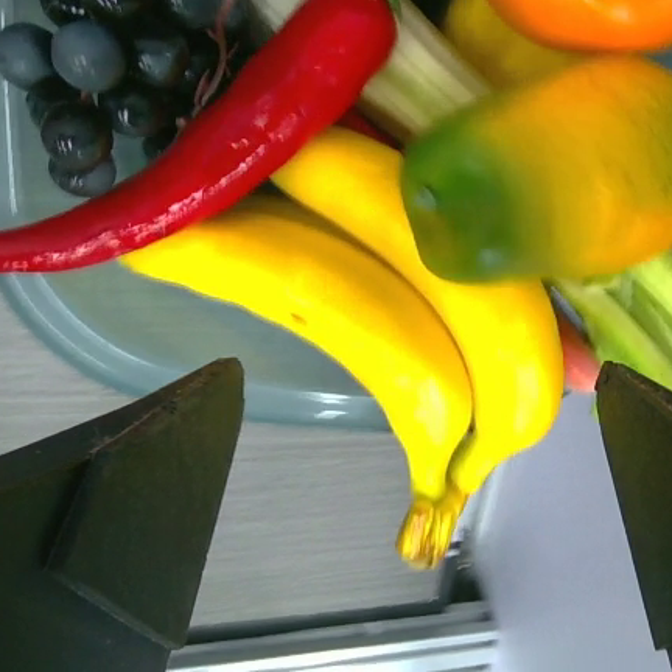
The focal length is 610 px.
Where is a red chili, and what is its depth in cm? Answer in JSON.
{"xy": [304, 80], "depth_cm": 18.5}
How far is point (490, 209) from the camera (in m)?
0.15
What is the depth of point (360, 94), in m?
0.20
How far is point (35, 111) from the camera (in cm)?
17.7
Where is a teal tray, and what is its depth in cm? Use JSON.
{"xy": [131, 330], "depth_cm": 22.1}
